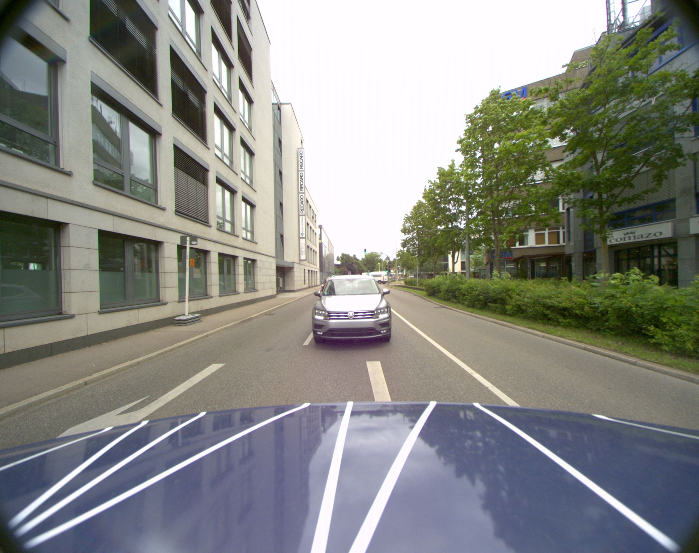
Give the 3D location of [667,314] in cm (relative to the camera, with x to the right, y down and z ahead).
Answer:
(558, 62, 433)

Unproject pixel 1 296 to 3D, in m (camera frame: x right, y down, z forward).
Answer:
(-6.31, 0.30, 4.43)

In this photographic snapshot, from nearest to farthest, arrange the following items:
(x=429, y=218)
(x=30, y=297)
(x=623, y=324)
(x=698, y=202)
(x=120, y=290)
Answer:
(x=30, y=297) < (x=623, y=324) < (x=120, y=290) < (x=698, y=202) < (x=429, y=218)

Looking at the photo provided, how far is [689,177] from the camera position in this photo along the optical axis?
1104 cm

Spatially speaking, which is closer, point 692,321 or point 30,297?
point 692,321

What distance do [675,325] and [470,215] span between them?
19.7m

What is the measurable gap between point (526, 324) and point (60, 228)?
12.3m

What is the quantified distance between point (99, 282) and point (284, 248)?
2077 centimetres

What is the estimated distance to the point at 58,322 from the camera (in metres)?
5.31

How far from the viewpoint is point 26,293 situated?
482 cm

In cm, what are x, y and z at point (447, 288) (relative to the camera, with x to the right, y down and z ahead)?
(536, 51, 1363)

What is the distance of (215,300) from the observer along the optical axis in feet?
36.3

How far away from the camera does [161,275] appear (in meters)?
8.03

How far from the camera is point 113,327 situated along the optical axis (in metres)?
6.29

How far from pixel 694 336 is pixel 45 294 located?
12.2 metres

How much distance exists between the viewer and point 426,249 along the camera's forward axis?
3527 cm

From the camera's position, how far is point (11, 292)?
4.58 meters

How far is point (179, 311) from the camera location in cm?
869

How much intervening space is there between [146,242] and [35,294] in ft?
9.30

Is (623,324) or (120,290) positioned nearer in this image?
(623,324)

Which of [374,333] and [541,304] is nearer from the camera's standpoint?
[374,333]

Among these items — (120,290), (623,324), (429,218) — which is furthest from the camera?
(429,218)

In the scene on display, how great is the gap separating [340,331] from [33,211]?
640 centimetres
